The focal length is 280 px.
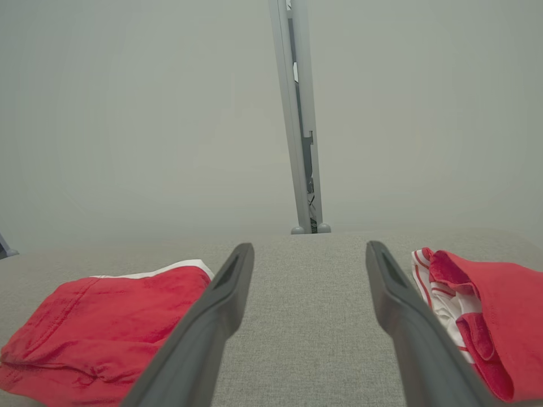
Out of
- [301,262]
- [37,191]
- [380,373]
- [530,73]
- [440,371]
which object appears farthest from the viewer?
[37,191]

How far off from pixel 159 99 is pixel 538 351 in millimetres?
844

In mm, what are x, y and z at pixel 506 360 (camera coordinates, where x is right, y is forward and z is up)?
(181, 182, -121)

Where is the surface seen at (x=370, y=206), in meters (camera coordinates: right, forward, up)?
(0.276, 0.756, -0.007)

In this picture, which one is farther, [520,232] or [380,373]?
[520,232]

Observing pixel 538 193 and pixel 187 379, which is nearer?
pixel 187 379

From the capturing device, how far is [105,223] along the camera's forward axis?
2.997ft

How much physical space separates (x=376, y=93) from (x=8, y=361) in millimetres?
746

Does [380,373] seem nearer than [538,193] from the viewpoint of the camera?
Yes

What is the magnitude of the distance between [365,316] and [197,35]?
2.305 ft

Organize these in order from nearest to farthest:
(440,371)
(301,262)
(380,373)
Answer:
(440,371)
(380,373)
(301,262)

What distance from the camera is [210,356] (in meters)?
0.071

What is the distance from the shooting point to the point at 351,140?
70.6 centimetres

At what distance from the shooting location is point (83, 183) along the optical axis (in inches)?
34.49

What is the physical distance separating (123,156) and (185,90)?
26.1cm

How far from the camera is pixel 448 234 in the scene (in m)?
0.439

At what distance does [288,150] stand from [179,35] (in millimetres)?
357

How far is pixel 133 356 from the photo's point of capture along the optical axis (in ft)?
0.807

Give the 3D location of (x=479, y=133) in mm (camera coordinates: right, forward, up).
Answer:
(507, 631, 175)

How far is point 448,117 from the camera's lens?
63.7 centimetres

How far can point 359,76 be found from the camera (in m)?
0.654

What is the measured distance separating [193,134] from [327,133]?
0.348 metres

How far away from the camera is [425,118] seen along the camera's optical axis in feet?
2.132
